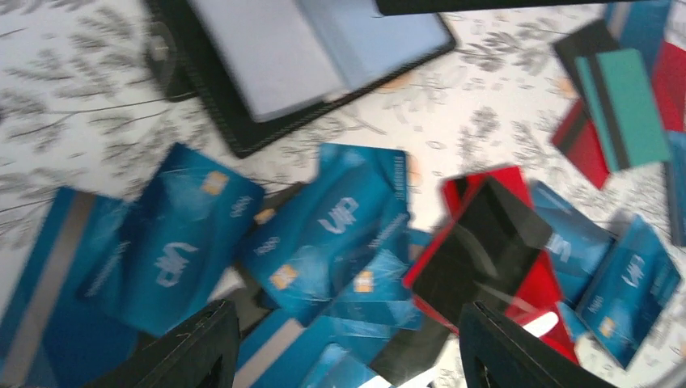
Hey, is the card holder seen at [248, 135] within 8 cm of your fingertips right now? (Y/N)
N.
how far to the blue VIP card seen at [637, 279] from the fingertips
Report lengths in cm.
Around 23.4 cm.
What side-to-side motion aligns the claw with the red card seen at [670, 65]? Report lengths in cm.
24.6 cm to the right.
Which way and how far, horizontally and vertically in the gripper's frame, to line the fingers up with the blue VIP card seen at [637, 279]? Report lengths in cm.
19.0 cm to the right / 7.7 cm down.
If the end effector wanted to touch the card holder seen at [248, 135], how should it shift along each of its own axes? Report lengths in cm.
5.3 cm to the left / 2.2 cm up / 10.4 cm forward.
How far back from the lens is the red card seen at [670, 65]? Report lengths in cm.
Around 26.8 cm.
